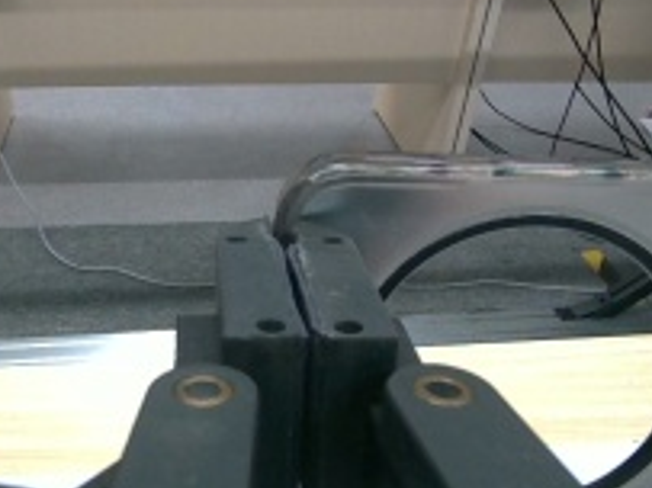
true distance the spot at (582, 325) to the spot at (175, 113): 1.33 metres
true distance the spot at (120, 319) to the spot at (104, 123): 0.91 metres
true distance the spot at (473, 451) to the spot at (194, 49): 1.55 metres
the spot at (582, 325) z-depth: 1.50 metres
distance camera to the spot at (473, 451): 0.06 metres
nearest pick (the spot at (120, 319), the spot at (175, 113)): The spot at (120, 319)
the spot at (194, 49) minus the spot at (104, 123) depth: -0.56 metres
